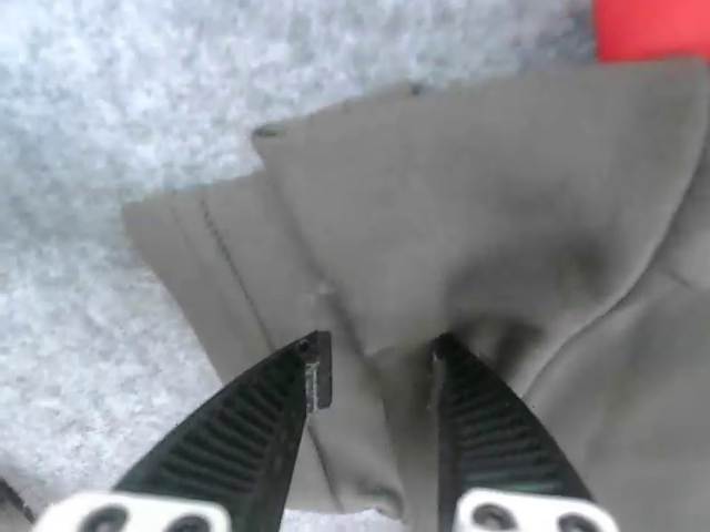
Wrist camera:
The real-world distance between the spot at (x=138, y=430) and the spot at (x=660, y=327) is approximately sixteen centimetres.
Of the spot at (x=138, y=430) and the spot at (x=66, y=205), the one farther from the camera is the spot at (x=138, y=430).
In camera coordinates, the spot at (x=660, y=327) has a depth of eleven centimetres.
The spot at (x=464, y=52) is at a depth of nine centimetres.
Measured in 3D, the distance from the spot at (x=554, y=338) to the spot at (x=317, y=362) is five centimetres.
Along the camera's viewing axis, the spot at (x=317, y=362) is twelve centimetres out.
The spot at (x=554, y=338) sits eleven centimetres from the camera.
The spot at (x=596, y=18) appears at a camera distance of seven centimetres.
